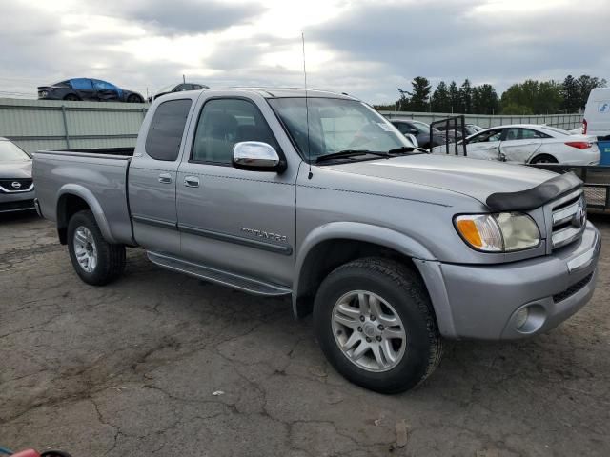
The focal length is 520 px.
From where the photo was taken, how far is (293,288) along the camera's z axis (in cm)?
345

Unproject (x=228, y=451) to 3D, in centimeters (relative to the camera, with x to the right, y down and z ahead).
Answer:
(-39, 113, 265)

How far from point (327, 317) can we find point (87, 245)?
319 centimetres

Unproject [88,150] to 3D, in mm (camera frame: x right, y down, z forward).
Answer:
(-2593, -929, 6266)

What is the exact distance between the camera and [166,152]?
14.4ft

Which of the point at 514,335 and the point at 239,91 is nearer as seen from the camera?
the point at 514,335

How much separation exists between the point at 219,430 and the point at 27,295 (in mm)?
3307

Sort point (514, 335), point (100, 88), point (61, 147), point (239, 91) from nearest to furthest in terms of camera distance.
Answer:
point (514, 335), point (239, 91), point (61, 147), point (100, 88)

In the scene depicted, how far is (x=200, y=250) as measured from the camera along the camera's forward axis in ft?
13.6

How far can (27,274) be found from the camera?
5938mm

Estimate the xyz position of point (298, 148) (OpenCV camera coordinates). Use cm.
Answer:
(-4, -54, 352)

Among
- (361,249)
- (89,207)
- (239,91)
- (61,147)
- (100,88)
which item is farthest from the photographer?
(100,88)

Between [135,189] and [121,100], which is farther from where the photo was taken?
[121,100]

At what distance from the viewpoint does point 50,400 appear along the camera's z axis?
3.19m

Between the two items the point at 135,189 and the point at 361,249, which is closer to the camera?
the point at 361,249

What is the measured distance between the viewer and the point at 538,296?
8.86 ft

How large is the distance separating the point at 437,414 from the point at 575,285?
1080 mm

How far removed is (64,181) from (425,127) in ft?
43.2

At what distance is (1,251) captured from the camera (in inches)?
281

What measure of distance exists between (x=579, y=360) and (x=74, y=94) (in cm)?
2342

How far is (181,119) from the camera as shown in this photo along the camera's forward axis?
439cm

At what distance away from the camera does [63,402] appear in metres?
3.17

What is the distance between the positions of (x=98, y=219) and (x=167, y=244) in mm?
988
